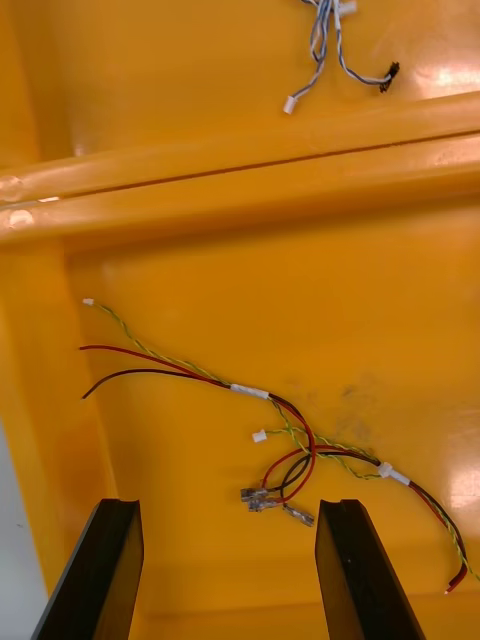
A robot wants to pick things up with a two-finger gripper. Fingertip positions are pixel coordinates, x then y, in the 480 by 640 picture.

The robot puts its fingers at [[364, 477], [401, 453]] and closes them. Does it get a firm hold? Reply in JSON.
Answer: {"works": true}

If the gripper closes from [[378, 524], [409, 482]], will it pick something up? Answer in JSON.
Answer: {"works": false, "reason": "slips"}

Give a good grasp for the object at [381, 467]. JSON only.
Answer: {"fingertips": [[366, 496], [406, 439]]}

